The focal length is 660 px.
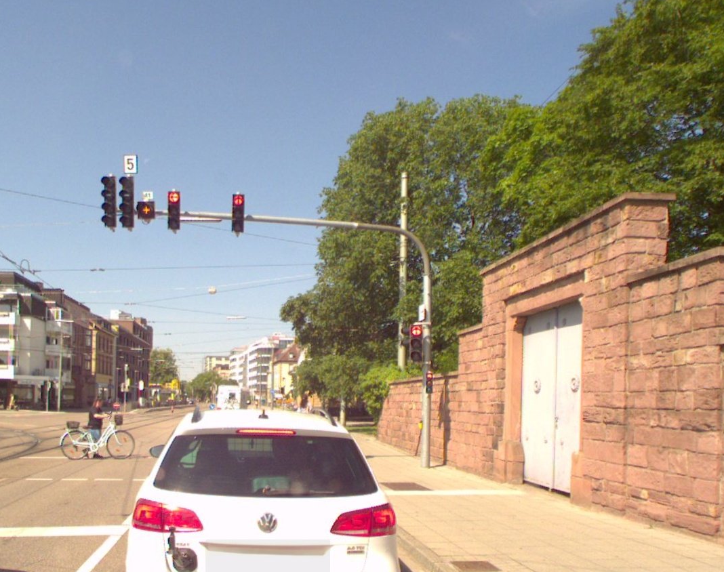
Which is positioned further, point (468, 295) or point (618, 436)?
point (468, 295)

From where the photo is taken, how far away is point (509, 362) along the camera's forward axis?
40.0 ft

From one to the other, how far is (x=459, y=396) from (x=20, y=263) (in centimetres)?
1332

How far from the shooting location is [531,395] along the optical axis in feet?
38.6

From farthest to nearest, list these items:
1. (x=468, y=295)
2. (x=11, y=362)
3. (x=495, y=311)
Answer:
(x=11, y=362) → (x=468, y=295) → (x=495, y=311)

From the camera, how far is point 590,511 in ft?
28.4

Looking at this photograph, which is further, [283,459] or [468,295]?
[468,295]

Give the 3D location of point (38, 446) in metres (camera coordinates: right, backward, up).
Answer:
(-10.17, -18.77, -4.88)

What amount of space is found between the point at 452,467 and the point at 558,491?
4028mm

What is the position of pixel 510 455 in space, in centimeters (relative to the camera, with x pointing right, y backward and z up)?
(249, -1174, -293)

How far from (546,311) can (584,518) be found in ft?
13.1

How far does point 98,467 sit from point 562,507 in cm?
930

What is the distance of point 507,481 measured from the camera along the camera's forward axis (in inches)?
462

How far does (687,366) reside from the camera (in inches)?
297

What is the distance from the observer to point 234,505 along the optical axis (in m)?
3.46

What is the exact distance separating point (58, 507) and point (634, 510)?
23.8 ft

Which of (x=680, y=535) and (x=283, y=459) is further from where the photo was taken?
(x=680, y=535)

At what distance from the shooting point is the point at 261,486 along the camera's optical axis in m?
3.64

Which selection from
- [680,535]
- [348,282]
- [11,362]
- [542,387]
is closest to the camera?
[680,535]

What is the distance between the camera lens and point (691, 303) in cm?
761

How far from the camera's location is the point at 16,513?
300 inches

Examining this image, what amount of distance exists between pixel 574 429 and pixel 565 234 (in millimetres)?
2792

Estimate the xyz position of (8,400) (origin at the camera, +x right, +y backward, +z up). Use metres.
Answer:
(-37.81, -63.95, -11.67)
